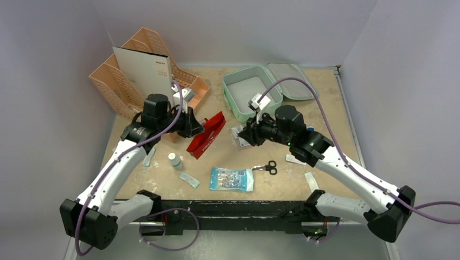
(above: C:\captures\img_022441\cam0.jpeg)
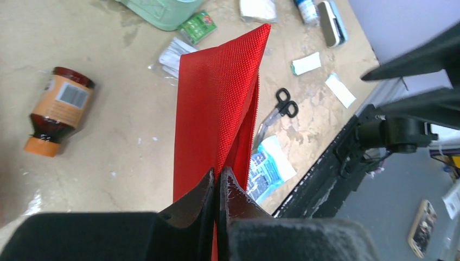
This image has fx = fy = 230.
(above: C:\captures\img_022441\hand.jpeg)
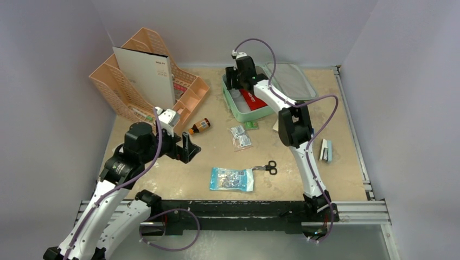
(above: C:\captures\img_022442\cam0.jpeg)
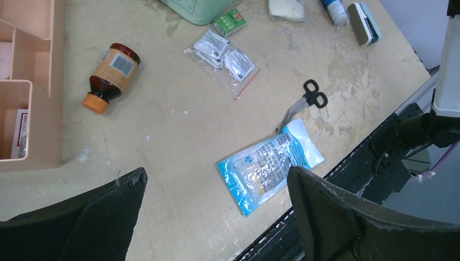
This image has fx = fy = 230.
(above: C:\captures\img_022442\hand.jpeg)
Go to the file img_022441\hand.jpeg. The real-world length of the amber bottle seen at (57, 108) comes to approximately 0.10 m.
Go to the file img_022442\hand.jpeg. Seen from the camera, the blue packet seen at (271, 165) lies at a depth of 0.39 m.
